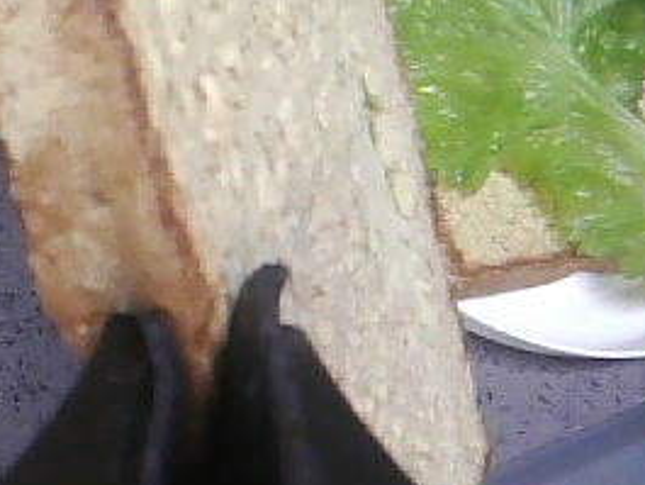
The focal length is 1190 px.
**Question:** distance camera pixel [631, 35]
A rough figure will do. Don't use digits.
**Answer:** Fifteen inches.

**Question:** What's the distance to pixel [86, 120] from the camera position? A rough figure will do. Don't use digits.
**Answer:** Five inches.

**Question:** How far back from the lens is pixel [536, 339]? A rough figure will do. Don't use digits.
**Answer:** Fourteen inches.

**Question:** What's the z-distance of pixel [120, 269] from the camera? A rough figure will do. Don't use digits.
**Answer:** Five inches.

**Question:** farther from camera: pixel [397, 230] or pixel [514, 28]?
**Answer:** Pixel [514, 28].

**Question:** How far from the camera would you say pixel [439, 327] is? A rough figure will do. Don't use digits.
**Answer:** Eight inches.

